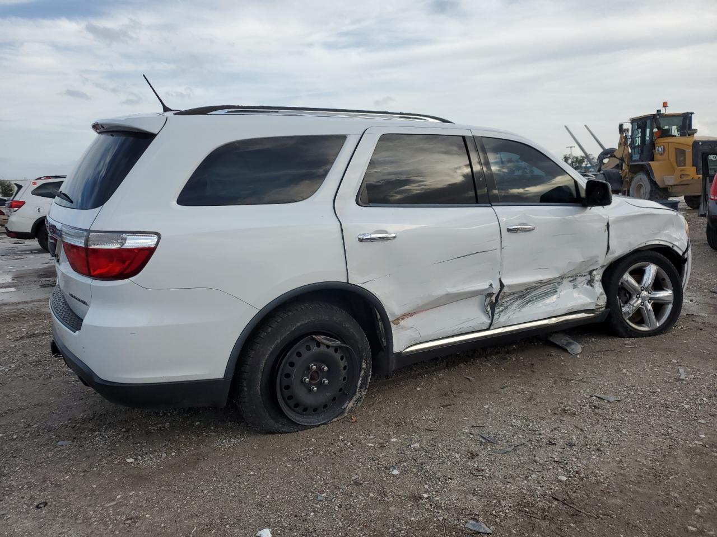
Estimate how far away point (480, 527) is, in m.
2.56
